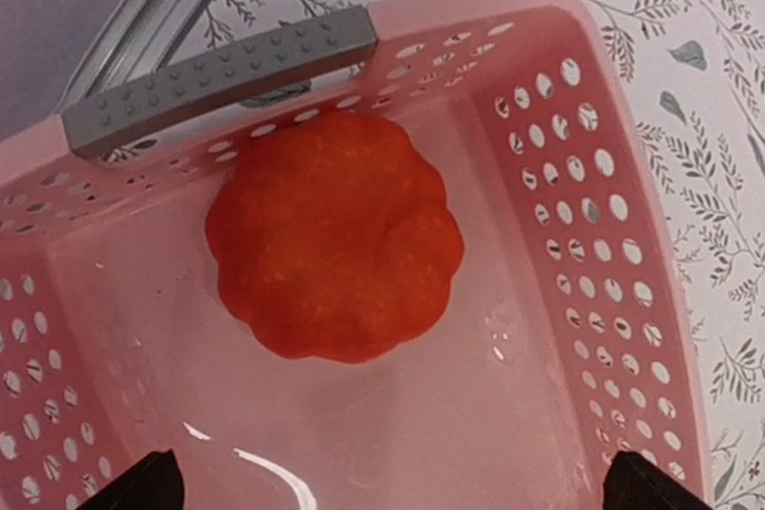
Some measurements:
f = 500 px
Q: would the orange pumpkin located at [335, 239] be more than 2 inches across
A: Yep.
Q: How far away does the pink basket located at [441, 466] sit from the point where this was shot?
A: ~8.0 inches.
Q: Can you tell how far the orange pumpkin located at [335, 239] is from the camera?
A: ~5.3 inches.
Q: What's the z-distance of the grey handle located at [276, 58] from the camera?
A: ~4.4 inches.
